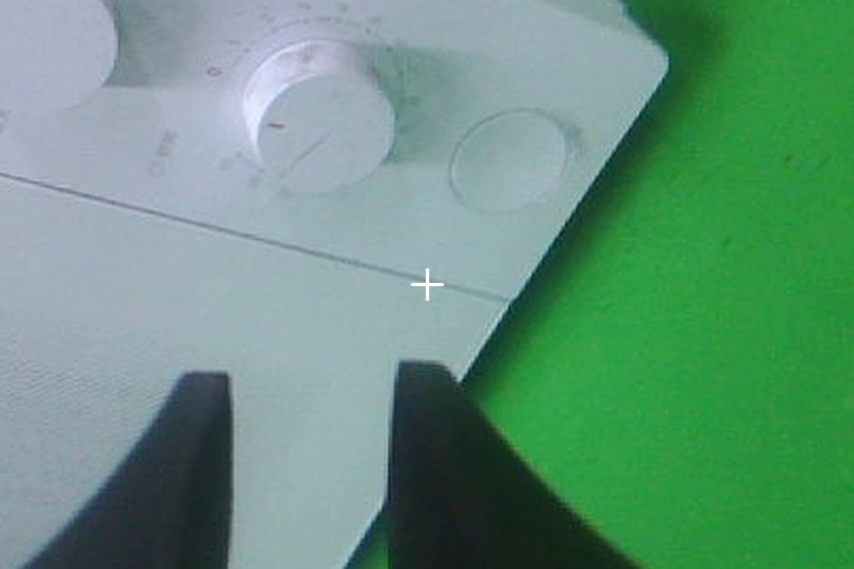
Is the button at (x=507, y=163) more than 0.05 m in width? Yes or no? No
